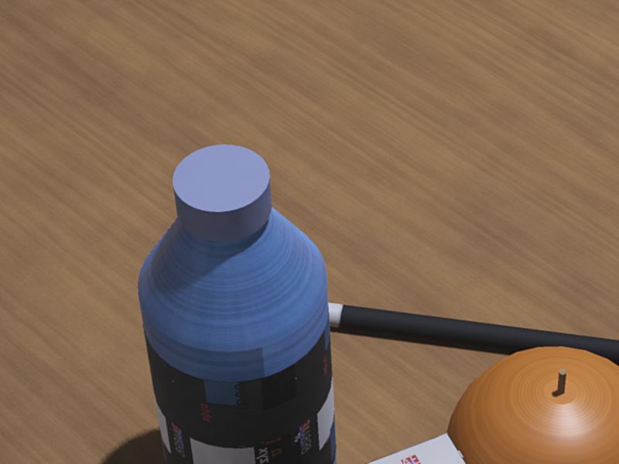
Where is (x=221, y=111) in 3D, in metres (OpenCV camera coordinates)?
(-0.039, -0.054, 0.807)

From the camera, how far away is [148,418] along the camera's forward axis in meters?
0.69

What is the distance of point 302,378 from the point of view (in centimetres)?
59.2

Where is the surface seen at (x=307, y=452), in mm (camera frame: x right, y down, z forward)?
(-1, 76, 620)

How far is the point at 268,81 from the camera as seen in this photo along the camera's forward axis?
2.692 ft

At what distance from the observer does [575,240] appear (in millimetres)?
742

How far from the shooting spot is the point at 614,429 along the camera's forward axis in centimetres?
59.0

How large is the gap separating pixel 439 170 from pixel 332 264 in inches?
2.80

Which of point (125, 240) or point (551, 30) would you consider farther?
point (551, 30)

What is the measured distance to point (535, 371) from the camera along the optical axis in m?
0.60

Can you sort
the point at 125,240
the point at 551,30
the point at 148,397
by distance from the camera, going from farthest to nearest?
1. the point at 551,30
2. the point at 125,240
3. the point at 148,397

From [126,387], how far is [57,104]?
0.566 feet

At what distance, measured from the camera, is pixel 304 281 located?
22.70 inches

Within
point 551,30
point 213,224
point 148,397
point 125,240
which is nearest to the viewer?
point 213,224

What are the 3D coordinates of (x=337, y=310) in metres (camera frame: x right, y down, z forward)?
(0.011, 0.031, 0.708)

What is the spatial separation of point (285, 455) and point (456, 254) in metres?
0.16

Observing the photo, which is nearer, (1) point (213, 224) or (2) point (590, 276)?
(1) point (213, 224)

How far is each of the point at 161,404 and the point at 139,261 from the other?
142mm

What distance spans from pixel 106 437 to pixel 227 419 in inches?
4.00

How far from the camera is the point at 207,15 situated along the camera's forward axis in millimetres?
856

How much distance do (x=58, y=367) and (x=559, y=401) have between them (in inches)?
8.37

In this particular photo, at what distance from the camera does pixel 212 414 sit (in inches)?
23.32
